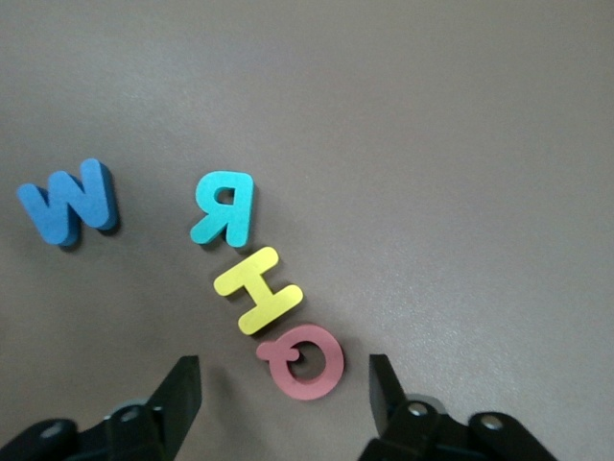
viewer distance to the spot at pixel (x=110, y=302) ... 0.170 meters.
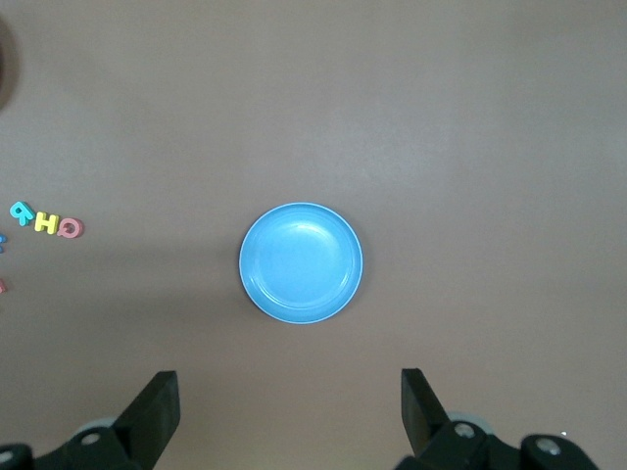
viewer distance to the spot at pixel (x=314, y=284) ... 0.630 meters.
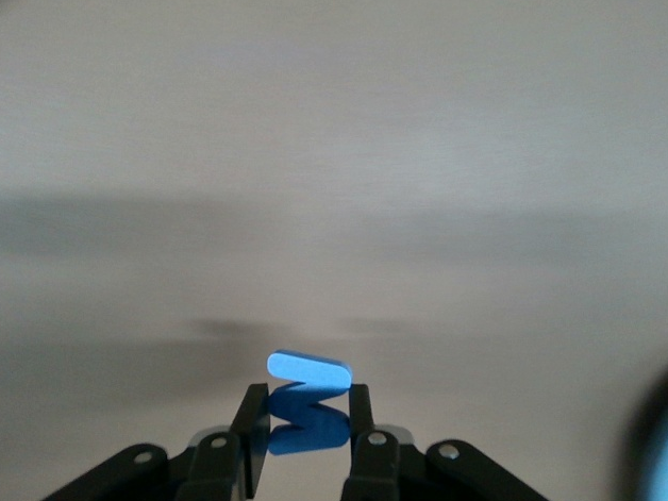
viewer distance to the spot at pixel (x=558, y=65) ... 0.231 meters.
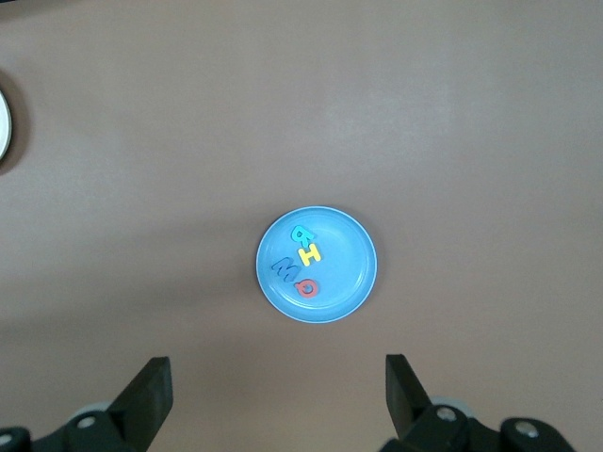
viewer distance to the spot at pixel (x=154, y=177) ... 0.608 meters.
